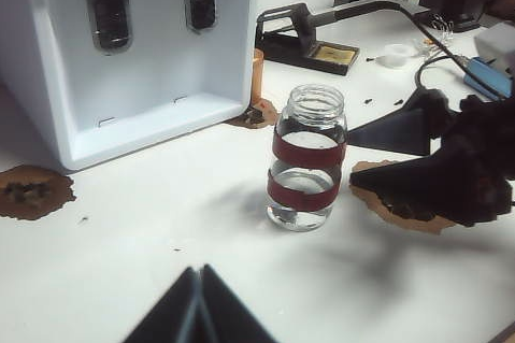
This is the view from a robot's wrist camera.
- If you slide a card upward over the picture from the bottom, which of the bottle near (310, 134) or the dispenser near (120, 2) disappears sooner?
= the bottle
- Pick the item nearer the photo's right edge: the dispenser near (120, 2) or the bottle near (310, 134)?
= the bottle
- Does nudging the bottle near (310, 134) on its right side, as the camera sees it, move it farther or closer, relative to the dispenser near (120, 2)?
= closer
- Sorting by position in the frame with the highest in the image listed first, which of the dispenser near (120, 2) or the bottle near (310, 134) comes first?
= the dispenser
